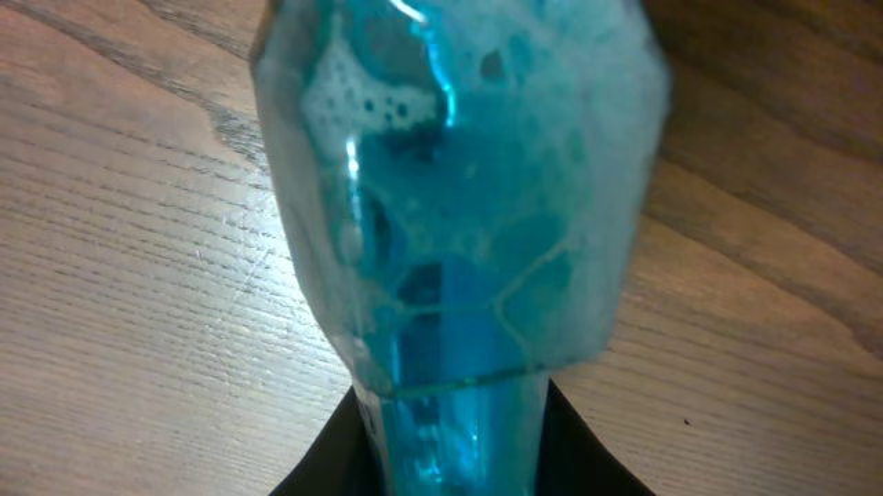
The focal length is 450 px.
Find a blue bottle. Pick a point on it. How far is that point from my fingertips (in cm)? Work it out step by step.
Where the fingertips would meet: pixel (436, 410), depth ≈ 9.5 cm
Blue bottle: pixel (464, 115), depth ≈ 7.9 cm
Forward = object depth - fingertip depth = 7.9 - 9.5 = -1.6 cm
Right of the fingertips ≈ 0.5 cm
Down from the fingertips ≈ -5.8 cm
Total distance = √(forward² + right² + down²) = √((-1.6)² + 0.5² + (-5.8)²) = 6.0 cm
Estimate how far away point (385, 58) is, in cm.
7.8
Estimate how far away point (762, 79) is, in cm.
9.3
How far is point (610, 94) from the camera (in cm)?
9.5
